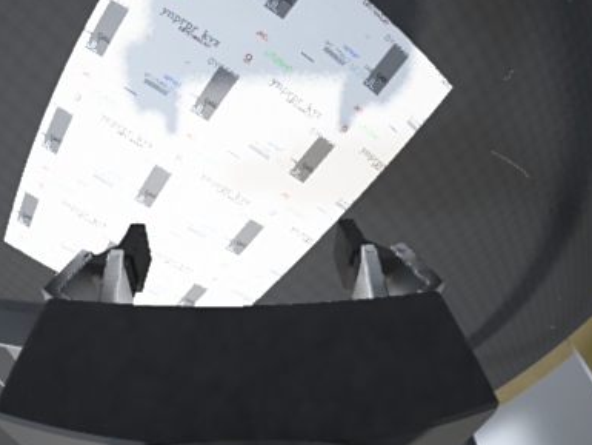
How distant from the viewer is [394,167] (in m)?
0.242

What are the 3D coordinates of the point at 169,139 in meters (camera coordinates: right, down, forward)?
(-0.077, -0.051, 0.203)

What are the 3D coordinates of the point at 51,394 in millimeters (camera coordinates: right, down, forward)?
(-58, 45, 65)

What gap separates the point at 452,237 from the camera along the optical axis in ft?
0.965

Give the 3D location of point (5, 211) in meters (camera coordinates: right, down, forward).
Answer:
(-0.222, -0.003, 0.207)

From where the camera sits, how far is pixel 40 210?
0.698 ft

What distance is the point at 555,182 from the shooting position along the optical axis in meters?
0.285

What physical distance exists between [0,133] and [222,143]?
6.21 inches

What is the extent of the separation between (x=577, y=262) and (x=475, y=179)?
0.281m

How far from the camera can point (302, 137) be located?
21.8 centimetres

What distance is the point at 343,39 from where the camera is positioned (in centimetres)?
18.6

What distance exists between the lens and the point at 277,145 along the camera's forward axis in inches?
8.58

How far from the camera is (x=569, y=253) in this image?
359mm

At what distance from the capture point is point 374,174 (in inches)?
9.55

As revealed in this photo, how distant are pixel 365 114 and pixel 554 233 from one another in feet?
0.933
